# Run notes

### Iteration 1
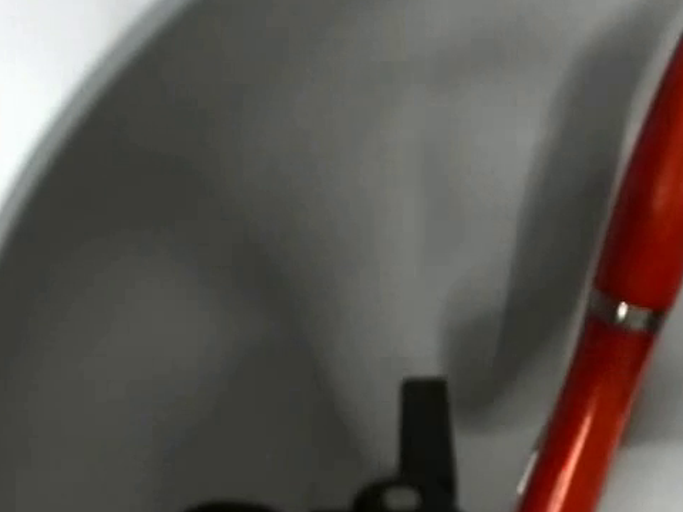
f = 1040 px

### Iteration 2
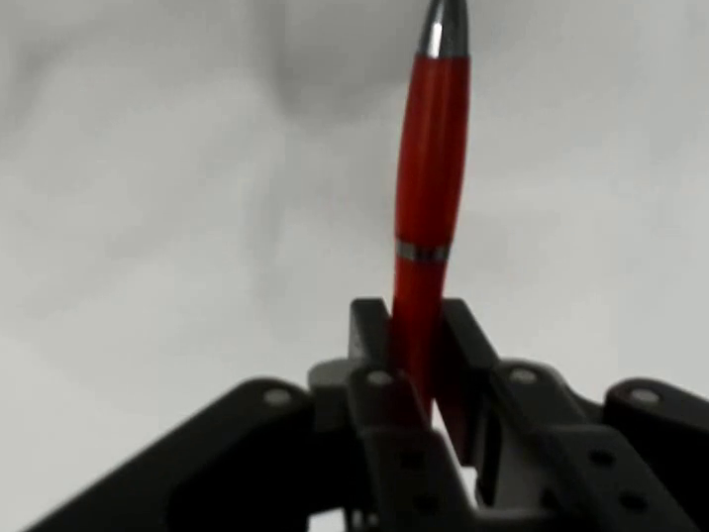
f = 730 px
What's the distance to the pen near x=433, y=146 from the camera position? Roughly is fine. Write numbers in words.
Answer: fourteen centimetres
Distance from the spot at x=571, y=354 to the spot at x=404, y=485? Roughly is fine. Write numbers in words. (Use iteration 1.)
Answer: five centimetres
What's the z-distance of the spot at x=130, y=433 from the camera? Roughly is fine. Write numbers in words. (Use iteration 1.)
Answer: fourteen centimetres
